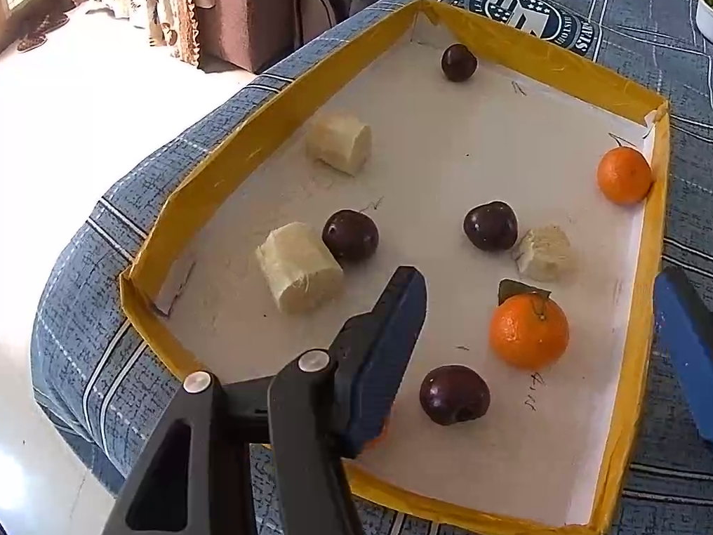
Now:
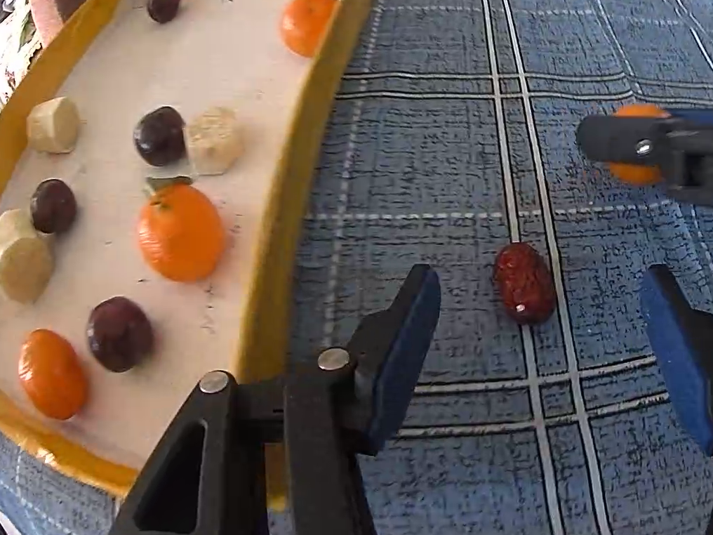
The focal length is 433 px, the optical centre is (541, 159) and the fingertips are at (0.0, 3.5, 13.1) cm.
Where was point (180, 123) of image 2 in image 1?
[513, 221]
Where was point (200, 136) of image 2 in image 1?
[544, 250]
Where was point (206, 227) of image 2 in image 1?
[561, 338]
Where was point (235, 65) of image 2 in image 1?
[544, 175]
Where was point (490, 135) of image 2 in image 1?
out of view
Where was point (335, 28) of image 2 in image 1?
[659, 205]
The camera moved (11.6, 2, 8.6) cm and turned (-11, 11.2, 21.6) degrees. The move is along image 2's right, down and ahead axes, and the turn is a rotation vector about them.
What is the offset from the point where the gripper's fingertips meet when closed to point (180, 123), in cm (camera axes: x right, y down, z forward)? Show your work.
In image 1: (513, 221)
Lens distortion: too large to triangulate
Depth by eye: about 15.0 cm
Right of the camera: about -17.0 cm
Down from the camera: about -1.7 cm
Offset = (right, down, depth) - fingertips = (-17.0, -1.7, 15.0) - (0.0, 3.5, 13.1) = (-17.0, -5.2, 1.9) cm
Would the fingertips close on that exact spot? no
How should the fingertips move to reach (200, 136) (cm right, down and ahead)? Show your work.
In image 1: (544, 250)
Lens distortion: too large to triangulate
Depth by eye: about 14.5 cm
Right of the camera: about -14.9 cm
Down from the camera: about -1.0 cm
Offset = (right, down, depth) - fingertips = (-14.9, -1.0, 14.5) - (0.0, 3.5, 13.1) = (-14.9, -4.5, 1.4) cm
Would the fingertips close on that exact spot? no
